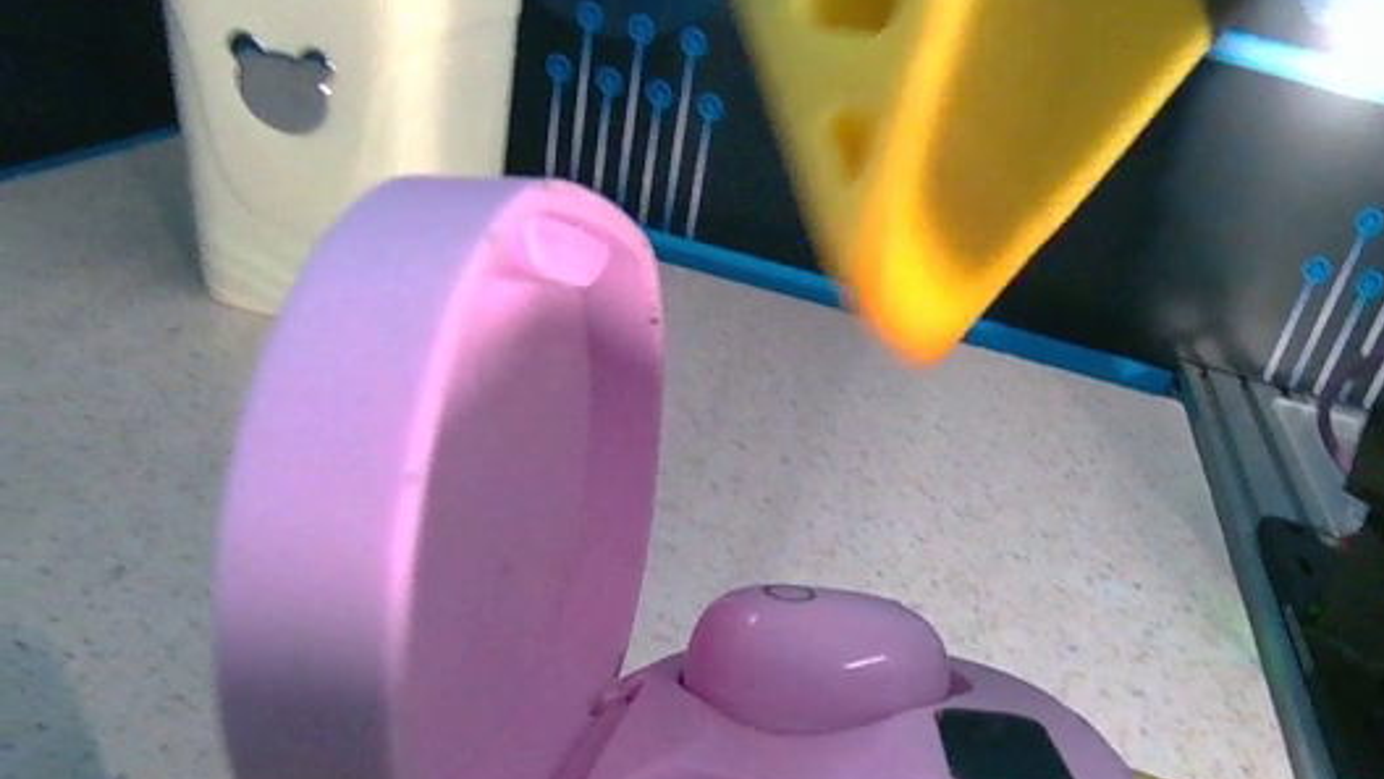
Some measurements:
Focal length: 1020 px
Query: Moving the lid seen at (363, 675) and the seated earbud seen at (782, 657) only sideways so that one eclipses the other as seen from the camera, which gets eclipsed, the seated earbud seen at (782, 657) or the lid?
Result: the seated earbud
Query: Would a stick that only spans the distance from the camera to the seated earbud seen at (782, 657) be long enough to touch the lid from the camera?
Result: yes
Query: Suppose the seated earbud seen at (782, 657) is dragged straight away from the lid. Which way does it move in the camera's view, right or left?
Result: right
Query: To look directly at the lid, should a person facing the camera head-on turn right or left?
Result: right
